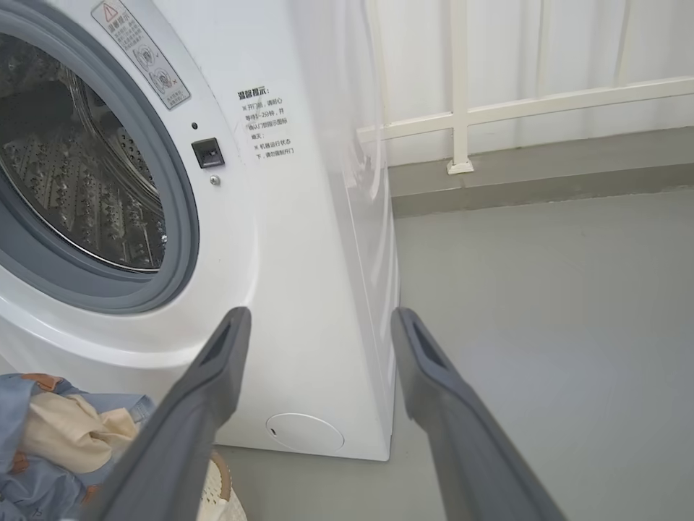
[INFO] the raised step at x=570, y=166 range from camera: 94.8 cm.
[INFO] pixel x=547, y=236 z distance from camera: 83.8 cm.
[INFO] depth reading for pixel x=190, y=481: 5.9 cm.
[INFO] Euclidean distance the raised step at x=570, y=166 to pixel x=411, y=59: 48.2 cm.
